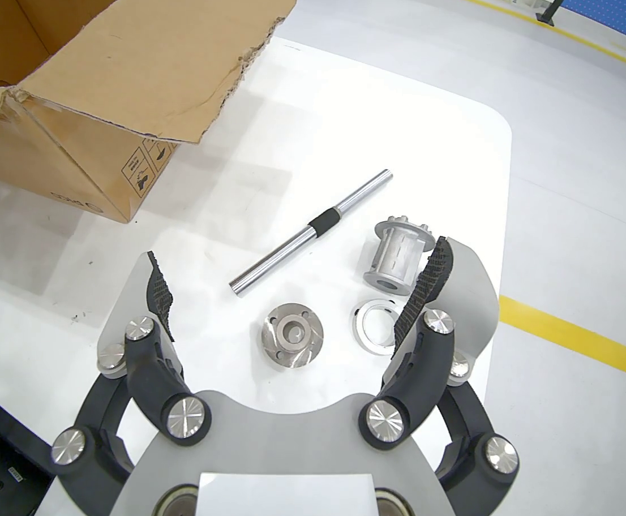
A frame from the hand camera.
Please tell me the depth of the spot at x=86, y=288 as seen from the camera. [inches] -> approximately 9.7 inches
Tell me the distance from the camera to the spot at x=337, y=41. [inches] -> approximately 59.0 inches
What's the z-distance of the spot at x=274, y=130 from the camera in inches? -> approximately 13.5 inches
Depth ordering question: the spot at x=25, y=305 in front of the spot at x=582, y=366 relative to the camera? -> yes
